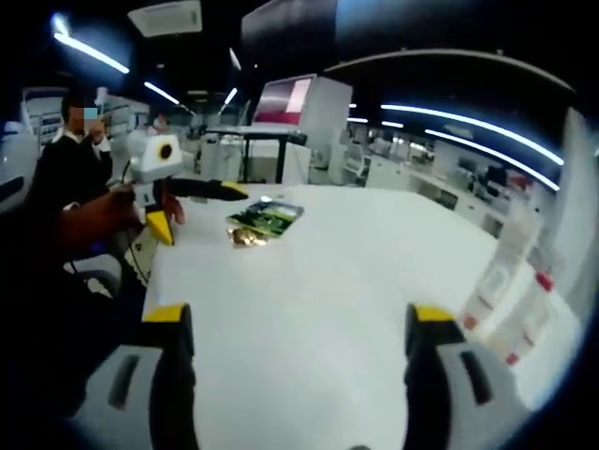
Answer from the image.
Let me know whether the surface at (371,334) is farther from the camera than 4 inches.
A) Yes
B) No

A) Yes

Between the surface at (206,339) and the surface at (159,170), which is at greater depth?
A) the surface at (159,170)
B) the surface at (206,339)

A) the surface at (159,170)

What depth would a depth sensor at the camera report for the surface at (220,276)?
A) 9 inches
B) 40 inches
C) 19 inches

A) 9 inches

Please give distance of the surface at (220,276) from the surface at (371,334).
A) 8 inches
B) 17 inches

A) 8 inches

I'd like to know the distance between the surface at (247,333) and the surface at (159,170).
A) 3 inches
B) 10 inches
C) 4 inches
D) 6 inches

B) 10 inches

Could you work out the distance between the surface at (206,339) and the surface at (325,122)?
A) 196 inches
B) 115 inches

A) 196 inches

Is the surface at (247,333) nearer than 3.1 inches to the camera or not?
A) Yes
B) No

B) No

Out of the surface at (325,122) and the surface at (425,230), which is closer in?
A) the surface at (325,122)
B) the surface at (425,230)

B) the surface at (425,230)

